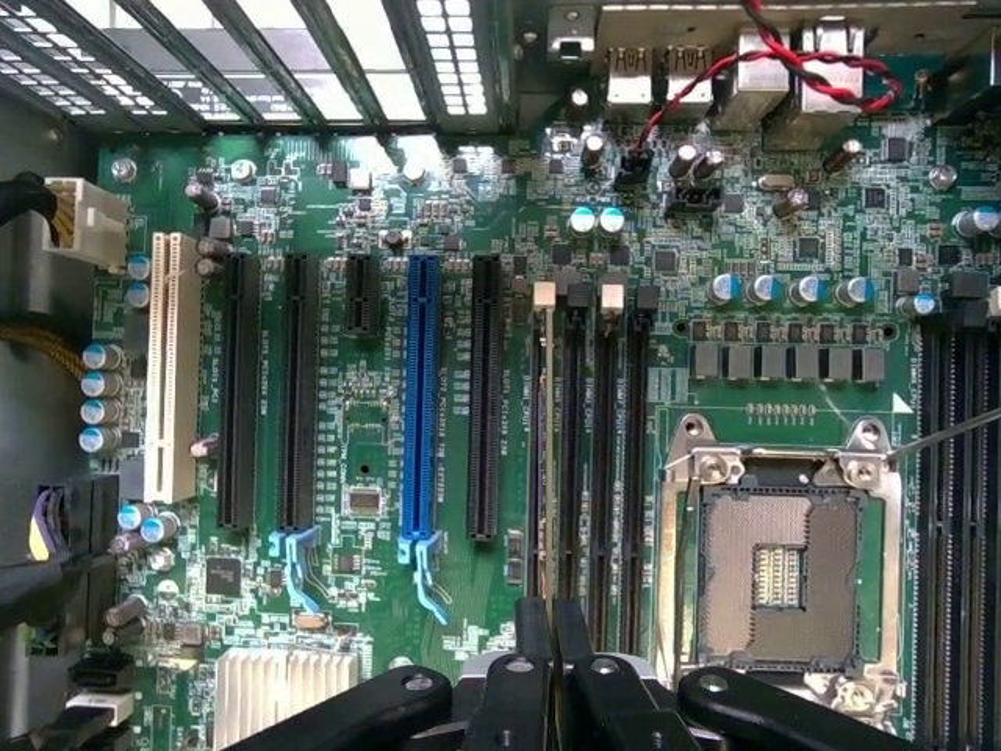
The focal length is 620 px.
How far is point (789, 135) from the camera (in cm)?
18.9
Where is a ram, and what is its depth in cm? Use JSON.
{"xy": [543, 471], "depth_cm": 20.0}
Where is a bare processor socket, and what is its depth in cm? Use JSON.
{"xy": [778, 554], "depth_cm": 19.6}
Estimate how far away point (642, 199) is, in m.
0.202
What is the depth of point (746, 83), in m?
0.173
